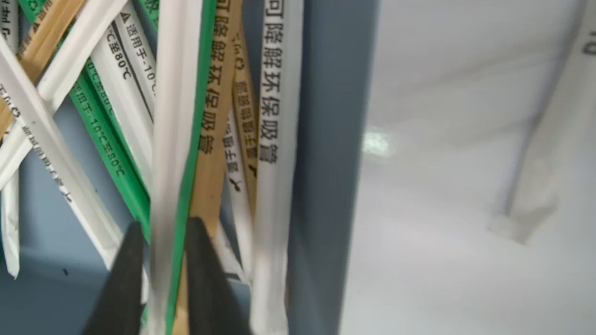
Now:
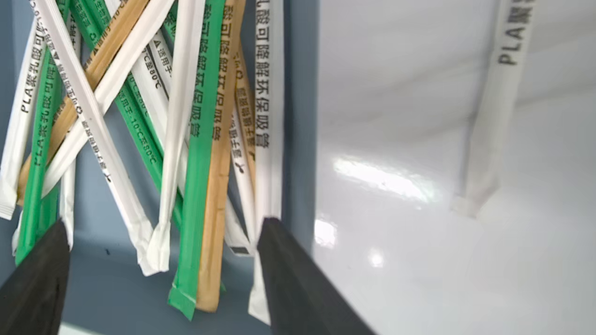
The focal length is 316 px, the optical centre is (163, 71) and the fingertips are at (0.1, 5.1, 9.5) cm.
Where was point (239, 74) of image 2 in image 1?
[239, 63]
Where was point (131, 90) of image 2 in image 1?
[89, 80]
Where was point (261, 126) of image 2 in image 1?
[268, 135]
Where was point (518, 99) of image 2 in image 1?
out of view
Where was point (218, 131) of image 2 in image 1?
[210, 142]
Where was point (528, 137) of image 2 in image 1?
out of view
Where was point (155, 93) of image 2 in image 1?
[123, 85]
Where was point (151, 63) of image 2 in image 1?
[117, 44]
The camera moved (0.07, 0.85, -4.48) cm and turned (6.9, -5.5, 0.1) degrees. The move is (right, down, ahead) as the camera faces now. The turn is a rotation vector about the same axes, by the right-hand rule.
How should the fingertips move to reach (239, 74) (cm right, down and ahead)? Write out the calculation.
In image 1: (239, 63)
Lens distortion: small
Without the rotation = (239, 63) rotated by (-6.9, 5.5, -0.1) degrees = (272, 101)
Disparity in x = 272 − 239 = 33 px
Pixels from centre = 272 − 163 = 109 px
Depth = (focal length × move right − pixels from centre × move ahead) ÷ disparity = (316 × 0.07 − 109 × (-4.48)) ÷ 33 = (22.12 − (-488.32)) ÷ 33 = 510.44 ÷ 33 = 15.5 cm
Right of the camera = (x − centre x) × depth ÷ focal length = (239 − 163) × 15.5 ÷ 316 = 3.7 cm
Down from the camera = (y − centre y) × depth ÷ focal length = (74 − 71) × 15.5 ÷ 316 = 0.1 cm
Offset = (right, down, depth) − fingertips = (3.7, 0.1, 15.5) − (0.1, 5.1, 9.5) = (3.6, -5.0, 6.0) cm
Between the fingers? no
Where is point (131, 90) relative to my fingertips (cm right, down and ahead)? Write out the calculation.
In image 1: (89, 80)
Lens distortion: small
Without the rotation = (89, 80) rotated by (-6.9, 5.5, -0.1) degrees = (120, 118)
Disparity in y = 118 − 90 = 28 px
Pixels from centre = 118 − 71 = 47 px
Depth = (focal length × move down − pixels from centre × move ahead) ÷ disparity = (316 × 0.85 − 47 × (-4.48)) ÷ 28 = (268.6 − (-210.56)) ÷ 28 = 479.16 ÷ 28 = 17.1 cm
Right of the camera = (x − centre x) × depth ÷ focal length = (131 − 163) × 17.1 ÷ 316 = -1.7 cm
Down from the camera = (y − centre y) × depth ÷ focal length = (90 − 71) × 17.1 ÷ 316 = 1.0 cm
Offset = (right, down, depth) − fingertips = (-1.7, 1.0, 17.1) − (0.1, 5.1, 9.5) = (-1.8, -4.1, 7.6) cm
Between the fingers? no
